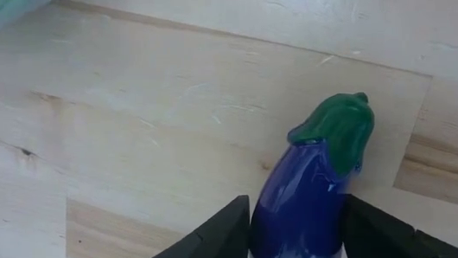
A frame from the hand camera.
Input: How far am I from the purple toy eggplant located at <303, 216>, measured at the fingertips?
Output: 0.8 in
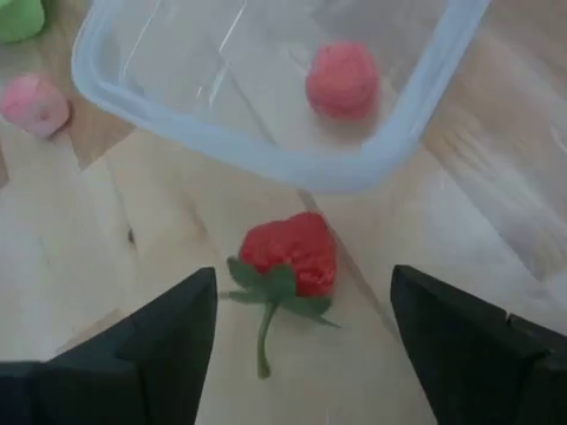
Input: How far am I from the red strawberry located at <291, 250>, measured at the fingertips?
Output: 0.5 in
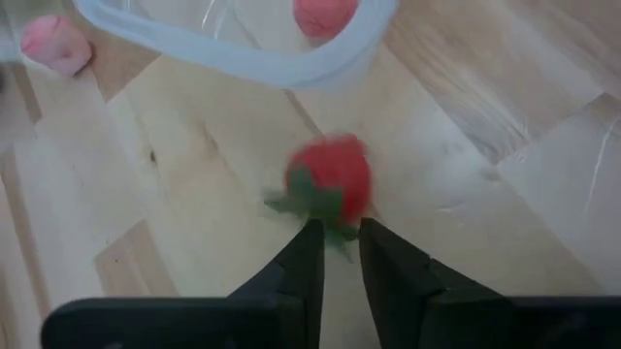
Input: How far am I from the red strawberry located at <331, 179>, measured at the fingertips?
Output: 0.8 in
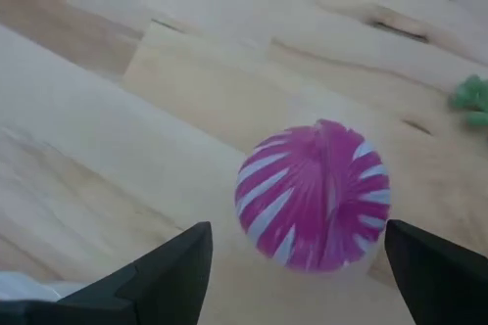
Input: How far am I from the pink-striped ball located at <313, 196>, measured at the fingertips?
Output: 0.6 in
